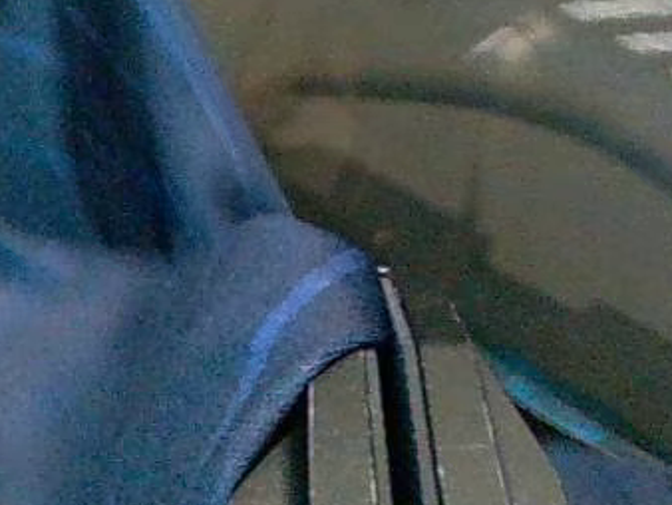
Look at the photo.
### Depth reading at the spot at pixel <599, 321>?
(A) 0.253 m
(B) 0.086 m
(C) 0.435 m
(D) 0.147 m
(A)

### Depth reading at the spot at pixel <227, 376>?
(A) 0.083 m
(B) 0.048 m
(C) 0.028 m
(A)

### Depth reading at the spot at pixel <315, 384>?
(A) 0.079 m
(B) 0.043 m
(A)

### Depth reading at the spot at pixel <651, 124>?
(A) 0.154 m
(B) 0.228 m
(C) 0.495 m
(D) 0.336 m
(B)

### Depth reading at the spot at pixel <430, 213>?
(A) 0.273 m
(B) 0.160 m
(A)

